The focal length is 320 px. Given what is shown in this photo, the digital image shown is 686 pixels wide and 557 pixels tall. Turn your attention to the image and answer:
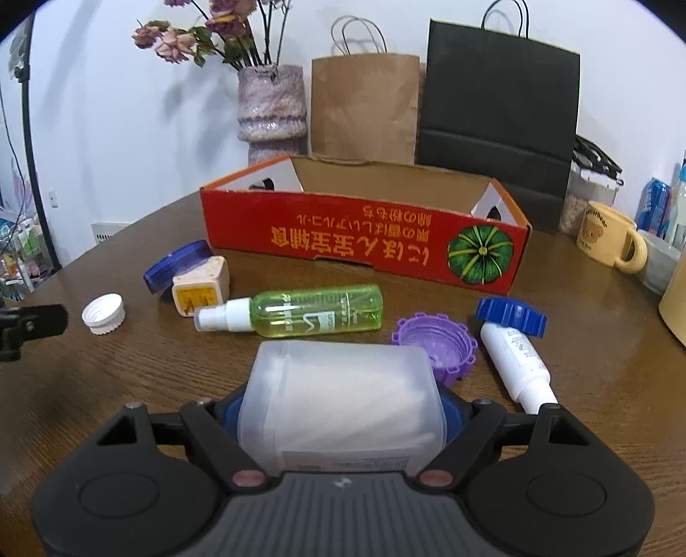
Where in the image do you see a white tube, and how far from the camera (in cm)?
(517, 356), 17.2 cm

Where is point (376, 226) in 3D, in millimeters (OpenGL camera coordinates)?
(28, 73, -272)

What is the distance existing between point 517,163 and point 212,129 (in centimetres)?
66.7

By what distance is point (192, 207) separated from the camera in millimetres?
478

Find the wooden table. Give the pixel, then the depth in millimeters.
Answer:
(600, 343), 218 millimeters

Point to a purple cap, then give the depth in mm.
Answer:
(437, 343), 192 mm

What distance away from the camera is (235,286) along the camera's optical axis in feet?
0.90

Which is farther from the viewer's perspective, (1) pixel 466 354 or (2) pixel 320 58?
(2) pixel 320 58

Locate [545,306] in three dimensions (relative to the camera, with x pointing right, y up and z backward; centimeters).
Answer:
(19.3, 0.3, -26.3)

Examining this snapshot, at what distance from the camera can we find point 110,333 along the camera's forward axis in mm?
213

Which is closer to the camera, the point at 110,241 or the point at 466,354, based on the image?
the point at 466,354

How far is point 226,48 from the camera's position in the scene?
16.12 inches

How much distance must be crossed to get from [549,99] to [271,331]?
0.51 m

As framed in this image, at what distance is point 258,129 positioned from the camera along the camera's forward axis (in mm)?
485

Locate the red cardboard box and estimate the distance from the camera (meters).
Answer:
(365, 236), 0.281 meters

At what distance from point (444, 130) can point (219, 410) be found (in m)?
0.49

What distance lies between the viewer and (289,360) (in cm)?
12.3

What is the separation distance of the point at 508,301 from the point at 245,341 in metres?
0.18

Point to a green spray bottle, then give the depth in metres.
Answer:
(300, 315), 0.203 metres

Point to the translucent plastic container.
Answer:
(339, 399)

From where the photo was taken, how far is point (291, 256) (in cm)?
31.8

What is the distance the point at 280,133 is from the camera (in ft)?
1.62

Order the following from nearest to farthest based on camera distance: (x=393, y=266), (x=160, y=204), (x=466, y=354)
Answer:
(x=466, y=354), (x=393, y=266), (x=160, y=204)
